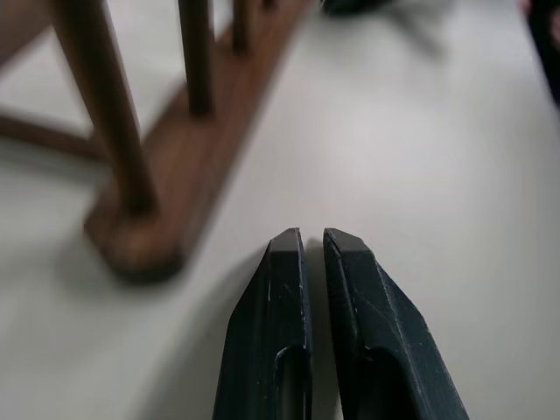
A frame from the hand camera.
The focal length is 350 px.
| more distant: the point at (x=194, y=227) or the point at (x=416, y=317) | The point at (x=194, y=227). |
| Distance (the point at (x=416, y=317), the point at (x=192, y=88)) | 0.087 m. |
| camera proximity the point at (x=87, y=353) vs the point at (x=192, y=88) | The point at (x=87, y=353). |
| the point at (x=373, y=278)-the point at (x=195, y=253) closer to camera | The point at (x=373, y=278). |
